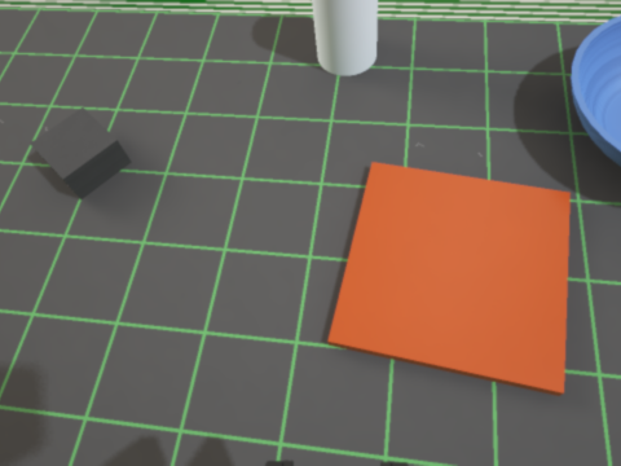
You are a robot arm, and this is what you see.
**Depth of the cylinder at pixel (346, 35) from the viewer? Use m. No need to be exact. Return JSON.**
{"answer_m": 0.26}

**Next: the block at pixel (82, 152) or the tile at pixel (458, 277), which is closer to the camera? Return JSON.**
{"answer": "tile"}

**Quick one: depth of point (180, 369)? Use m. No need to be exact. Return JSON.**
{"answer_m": 0.21}

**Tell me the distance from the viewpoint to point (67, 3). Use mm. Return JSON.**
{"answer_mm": 1740}

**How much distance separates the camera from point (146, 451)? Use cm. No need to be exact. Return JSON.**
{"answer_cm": 20}

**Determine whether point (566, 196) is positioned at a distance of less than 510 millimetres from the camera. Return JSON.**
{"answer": true}

